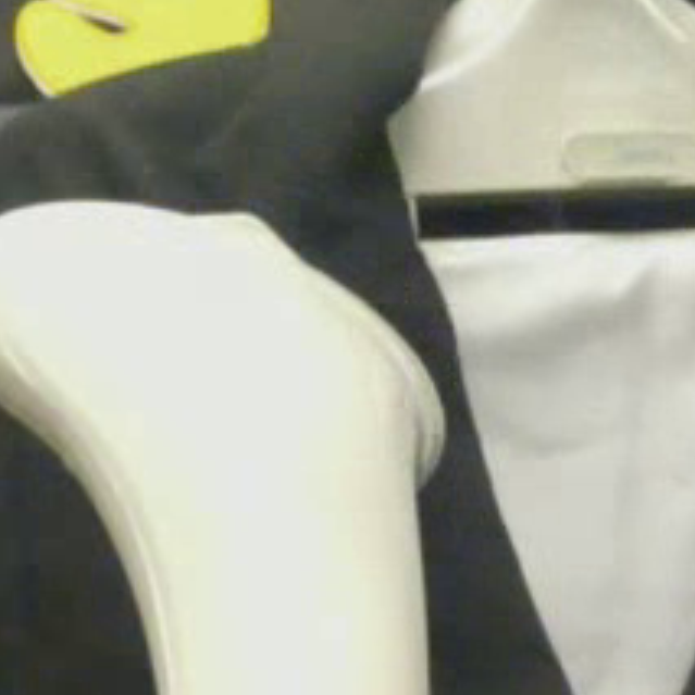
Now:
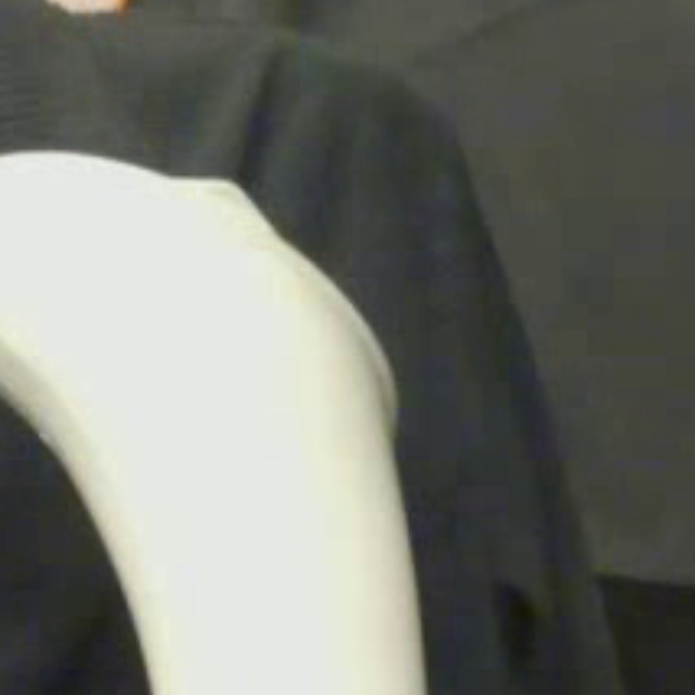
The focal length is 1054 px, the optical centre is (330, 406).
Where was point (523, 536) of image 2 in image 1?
out of view
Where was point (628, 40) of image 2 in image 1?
out of view
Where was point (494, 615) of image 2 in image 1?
out of view
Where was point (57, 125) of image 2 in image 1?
out of view
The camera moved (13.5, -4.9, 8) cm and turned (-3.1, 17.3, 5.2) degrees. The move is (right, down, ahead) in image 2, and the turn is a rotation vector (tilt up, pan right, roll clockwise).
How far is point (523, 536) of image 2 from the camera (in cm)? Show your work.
Match in image 1: out of view, so can't triangulate
Estimated depth: about 26.6 cm
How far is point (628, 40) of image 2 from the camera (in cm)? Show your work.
Match in image 1: out of view, so can't triangulate
Estimated depth: about 54.0 cm
